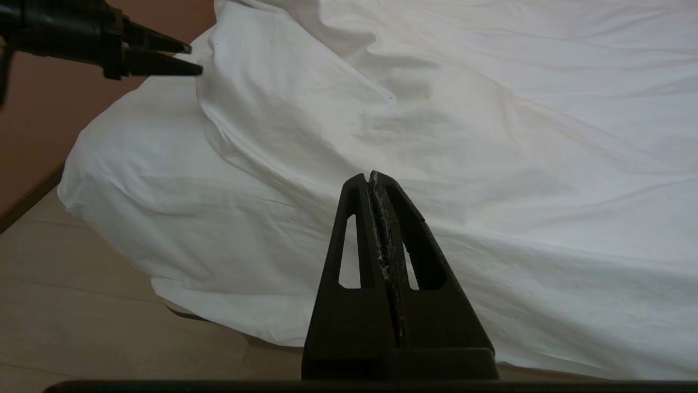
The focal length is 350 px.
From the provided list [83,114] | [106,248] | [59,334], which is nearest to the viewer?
[59,334]

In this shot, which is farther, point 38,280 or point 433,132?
point 38,280

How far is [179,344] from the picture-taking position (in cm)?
83.6

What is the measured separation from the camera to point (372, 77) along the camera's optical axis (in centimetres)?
37.4

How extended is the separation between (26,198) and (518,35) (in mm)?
1455

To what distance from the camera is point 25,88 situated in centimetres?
110.2

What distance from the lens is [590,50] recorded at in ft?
1.699

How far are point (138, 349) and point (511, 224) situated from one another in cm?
89.0

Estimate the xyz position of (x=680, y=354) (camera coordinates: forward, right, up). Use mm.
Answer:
(304, 283, -135)

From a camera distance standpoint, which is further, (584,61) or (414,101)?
(584,61)

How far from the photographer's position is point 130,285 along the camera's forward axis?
94.7 centimetres

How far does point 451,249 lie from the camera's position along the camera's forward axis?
1.073 feet

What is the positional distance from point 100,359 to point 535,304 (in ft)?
3.081

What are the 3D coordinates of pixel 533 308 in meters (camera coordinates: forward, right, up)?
(0.324, 0.167, -0.102)

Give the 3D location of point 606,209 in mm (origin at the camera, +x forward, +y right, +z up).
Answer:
(323, 234, -11)

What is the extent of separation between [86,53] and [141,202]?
0.646 feet

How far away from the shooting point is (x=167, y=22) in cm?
172.3

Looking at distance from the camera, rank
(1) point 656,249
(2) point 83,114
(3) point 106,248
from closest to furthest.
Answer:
(1) point 656,249 → (3) point 106,248 → (2) point 83,114

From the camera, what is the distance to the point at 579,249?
0.305 m

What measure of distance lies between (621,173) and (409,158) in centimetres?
21.4

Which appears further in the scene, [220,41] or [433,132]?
[220,41]

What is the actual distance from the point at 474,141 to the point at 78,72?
1511 millimetres

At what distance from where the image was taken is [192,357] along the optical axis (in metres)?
0.814
